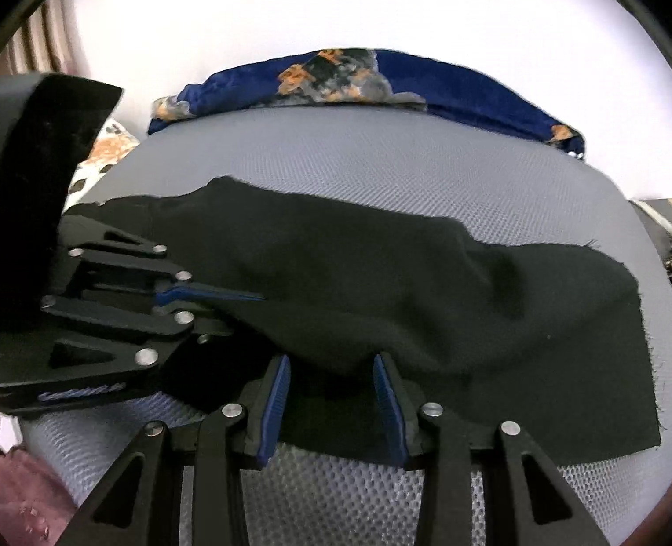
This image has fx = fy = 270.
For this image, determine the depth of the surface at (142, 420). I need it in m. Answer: 0.134 metres.
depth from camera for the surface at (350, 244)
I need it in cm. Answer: 19.4 centimetres.
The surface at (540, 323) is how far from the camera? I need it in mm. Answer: 140 millimetres.
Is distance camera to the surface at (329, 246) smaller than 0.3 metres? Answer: Yes.
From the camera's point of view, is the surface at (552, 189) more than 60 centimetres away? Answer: No.
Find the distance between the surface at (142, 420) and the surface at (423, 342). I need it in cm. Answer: 19.8 centimetres.
